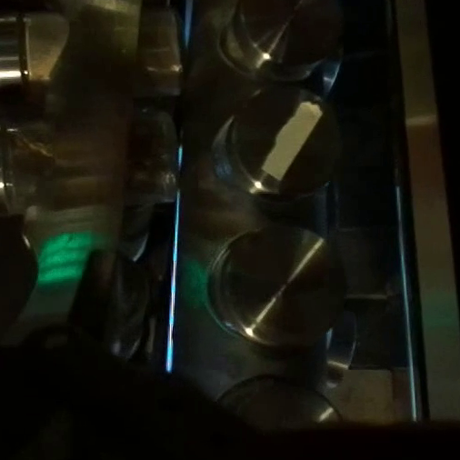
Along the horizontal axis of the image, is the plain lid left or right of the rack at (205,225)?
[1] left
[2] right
[2]
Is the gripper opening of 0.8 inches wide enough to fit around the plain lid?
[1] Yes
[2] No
[2]
